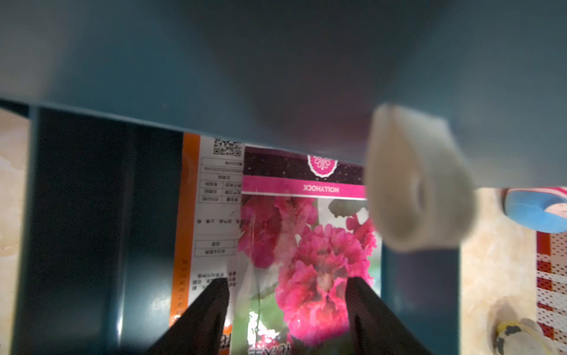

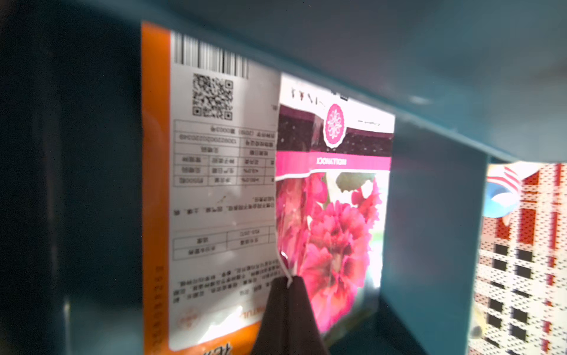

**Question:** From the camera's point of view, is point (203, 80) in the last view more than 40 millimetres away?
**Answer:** Yes.

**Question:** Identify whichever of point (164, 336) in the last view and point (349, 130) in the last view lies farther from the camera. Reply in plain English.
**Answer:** That would be point (349, 130) in the last view.

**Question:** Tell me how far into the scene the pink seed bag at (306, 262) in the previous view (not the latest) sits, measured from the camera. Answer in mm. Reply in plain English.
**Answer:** Maybe 139 millimetres.

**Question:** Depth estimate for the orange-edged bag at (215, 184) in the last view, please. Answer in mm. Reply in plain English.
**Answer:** The camera is 94 millimetres from the orange-edged bag at (215, 184) in the last view.

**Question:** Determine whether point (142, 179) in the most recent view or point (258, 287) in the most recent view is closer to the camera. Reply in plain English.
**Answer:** Point (142, 179) in the most recent view is nearer the lens.

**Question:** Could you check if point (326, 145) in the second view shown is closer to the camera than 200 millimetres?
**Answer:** Yes.

